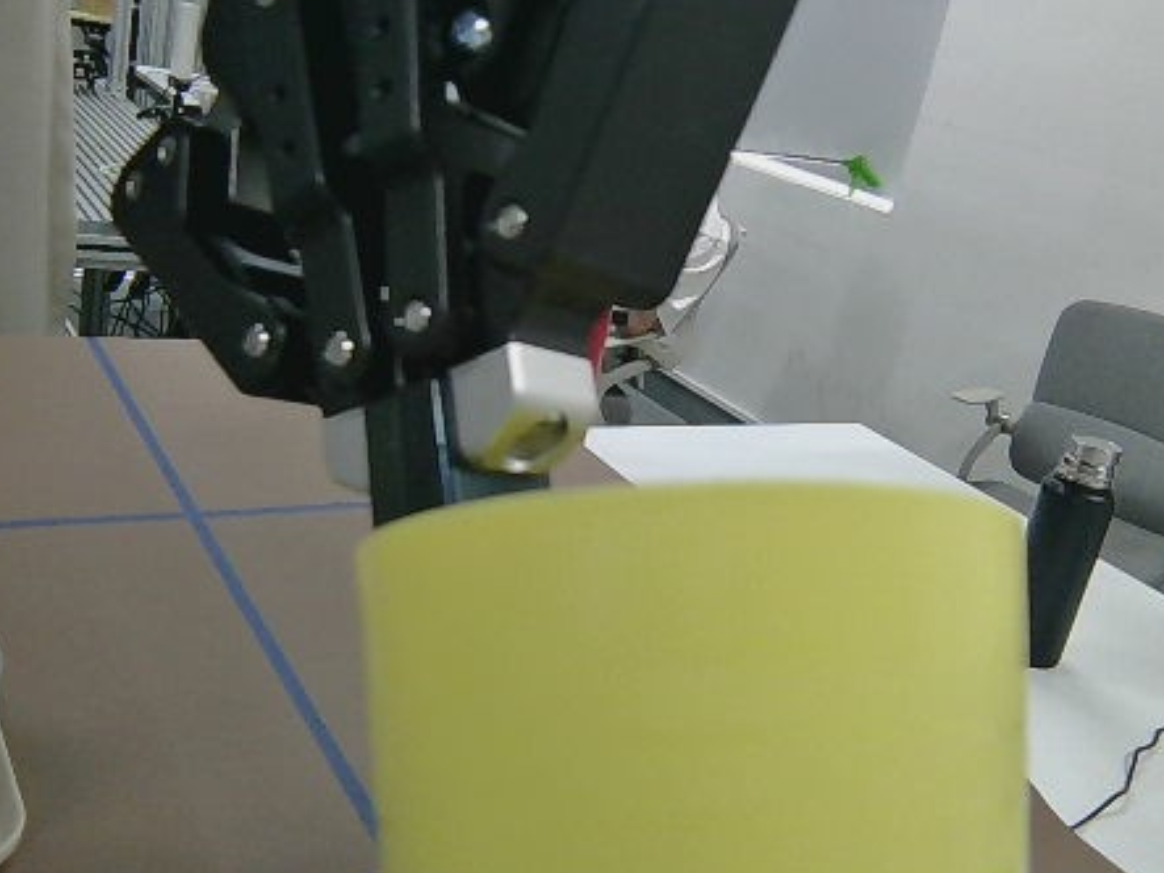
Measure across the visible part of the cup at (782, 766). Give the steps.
Actual span ≈ 6.8 cm
Edge pixels: (374, 766), (1026, 766)
Span in the image = 1026 − 374 = 652 px
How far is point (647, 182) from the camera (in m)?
0.17
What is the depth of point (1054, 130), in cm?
297.8
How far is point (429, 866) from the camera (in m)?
0.12
